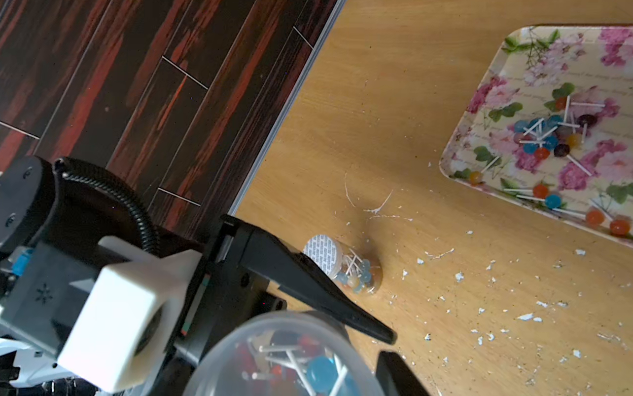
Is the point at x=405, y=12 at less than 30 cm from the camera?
Nope
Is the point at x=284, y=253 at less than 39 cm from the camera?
Yep
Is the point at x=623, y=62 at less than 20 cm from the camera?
Nope
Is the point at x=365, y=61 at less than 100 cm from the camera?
Yep
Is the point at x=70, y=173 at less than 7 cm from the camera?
Nope
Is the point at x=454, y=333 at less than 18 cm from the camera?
Nope
